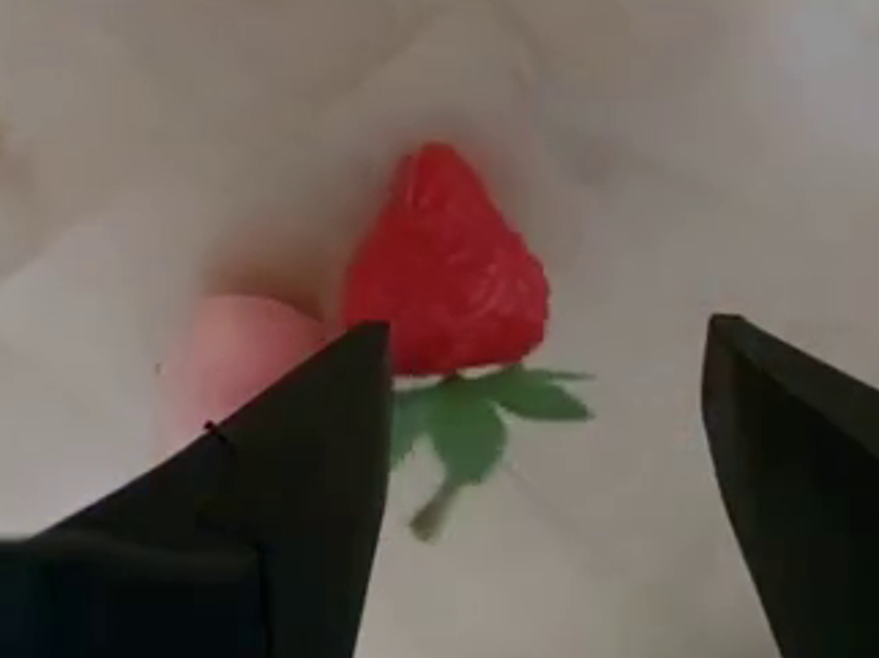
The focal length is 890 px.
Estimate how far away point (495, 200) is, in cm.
14.9
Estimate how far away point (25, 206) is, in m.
0.14
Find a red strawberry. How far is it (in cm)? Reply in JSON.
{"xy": [446, 279], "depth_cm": 13.4}
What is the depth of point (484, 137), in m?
0.14
